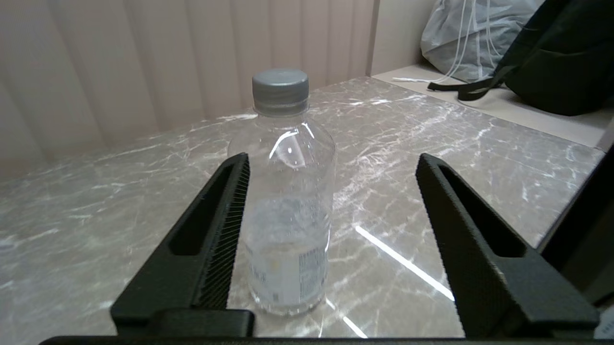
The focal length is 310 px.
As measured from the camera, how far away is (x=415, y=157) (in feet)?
1.45

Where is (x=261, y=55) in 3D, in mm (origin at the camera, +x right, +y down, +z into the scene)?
(-80, -214, 560)

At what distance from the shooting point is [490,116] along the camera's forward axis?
570mm

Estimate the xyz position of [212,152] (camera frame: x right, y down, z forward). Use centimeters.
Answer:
(-13.3, -3.1, 44.5)

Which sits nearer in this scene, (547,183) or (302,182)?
(302,182)

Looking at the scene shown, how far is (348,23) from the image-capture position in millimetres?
665

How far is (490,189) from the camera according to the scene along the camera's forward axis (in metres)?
0.38

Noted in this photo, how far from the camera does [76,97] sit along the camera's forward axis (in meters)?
0.41

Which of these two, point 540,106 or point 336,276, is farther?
point 540,106

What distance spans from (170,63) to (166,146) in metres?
0.13

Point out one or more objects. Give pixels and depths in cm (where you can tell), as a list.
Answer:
- pale drawstring sack (465,33): 71.2 cm
- clear plastic water bottle (288,201)
- black bag (566,57): 53.1 cm

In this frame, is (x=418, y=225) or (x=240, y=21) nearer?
(x=418, y=225)

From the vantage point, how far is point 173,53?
462 mm

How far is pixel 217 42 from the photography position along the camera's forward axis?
49.9cm

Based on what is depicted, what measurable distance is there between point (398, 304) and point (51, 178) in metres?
0.42

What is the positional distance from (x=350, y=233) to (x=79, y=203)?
0.30 metres

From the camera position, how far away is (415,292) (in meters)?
0.26

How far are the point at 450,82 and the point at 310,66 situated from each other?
343 mm
